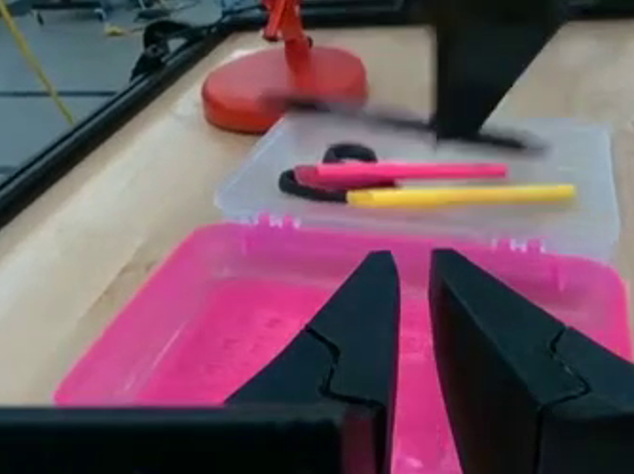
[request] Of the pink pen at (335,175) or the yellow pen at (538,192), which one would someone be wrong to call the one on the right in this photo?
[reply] the pink pen
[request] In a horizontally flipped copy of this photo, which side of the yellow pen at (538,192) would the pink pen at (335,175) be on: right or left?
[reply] right
